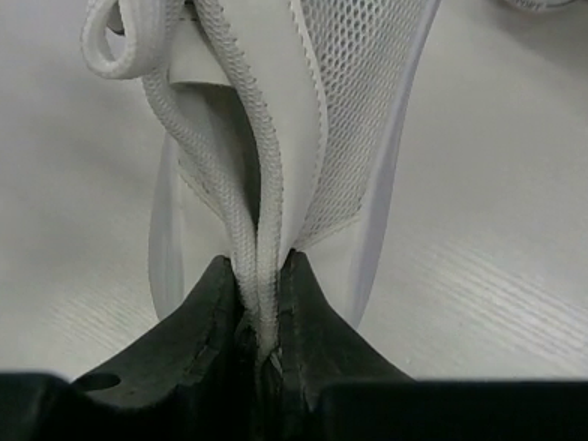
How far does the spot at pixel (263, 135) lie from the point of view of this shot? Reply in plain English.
In this image, the depth of the spot at pixel (263, 135) is roughly 12.3 cm.
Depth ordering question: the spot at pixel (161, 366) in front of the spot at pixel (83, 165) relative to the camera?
Yes
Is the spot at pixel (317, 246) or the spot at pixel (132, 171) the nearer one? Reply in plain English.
Between the spot at pixel (317, 246) and the spot at pixel (132, 171), the lens is nearest to the spot at pixel (317, 246).
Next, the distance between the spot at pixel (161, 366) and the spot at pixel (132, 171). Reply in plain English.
The Euclidean distance from the spot at pixel (161, 366) to the spot at pixel (132, 171) measures 31.1 cm.
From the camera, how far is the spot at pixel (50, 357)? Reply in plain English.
The spot at pixel (50, 357) sits 36.6 cm from the camera.
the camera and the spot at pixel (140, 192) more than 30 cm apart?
Yes
